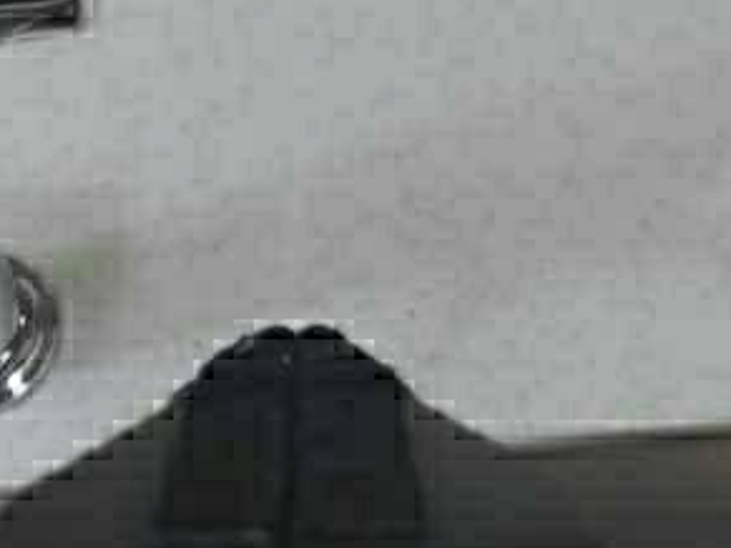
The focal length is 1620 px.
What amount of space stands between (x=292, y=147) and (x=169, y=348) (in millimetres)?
75

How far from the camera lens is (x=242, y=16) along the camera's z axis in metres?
0.526

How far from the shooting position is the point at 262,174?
50.1 centimetres

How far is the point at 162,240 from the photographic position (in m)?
0.494

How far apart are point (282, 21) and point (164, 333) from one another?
0.113 metres

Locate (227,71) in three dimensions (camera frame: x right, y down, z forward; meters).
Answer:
(-0.044, -0.065, 0.518)

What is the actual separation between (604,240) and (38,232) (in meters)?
0.172

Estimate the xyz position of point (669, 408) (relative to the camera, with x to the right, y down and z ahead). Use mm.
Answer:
(86, 38, 458)

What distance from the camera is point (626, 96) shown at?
1.646ft

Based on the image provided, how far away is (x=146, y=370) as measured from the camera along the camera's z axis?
1.561 ft

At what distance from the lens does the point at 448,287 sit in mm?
480

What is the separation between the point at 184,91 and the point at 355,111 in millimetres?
55

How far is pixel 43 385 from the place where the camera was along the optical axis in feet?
1.562

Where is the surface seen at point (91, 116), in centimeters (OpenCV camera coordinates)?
(-8.7, -5.0, 51.5)

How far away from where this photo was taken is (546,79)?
0.507m

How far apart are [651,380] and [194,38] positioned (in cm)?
18.4

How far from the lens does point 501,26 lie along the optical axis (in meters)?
0.517

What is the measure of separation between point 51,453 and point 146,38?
0.142 meters
